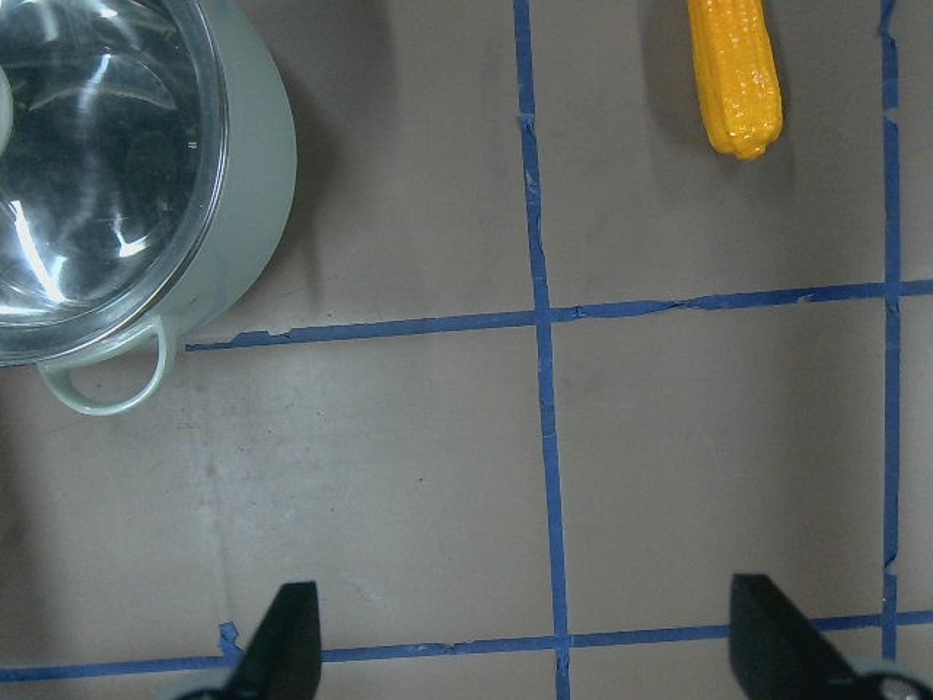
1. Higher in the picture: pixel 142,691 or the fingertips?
The fingertips.
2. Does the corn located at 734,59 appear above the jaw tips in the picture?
Yes.
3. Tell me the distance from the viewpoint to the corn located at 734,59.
~402 millimetres.
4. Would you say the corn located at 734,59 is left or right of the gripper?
Right.
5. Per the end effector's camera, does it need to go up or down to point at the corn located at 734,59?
Up.
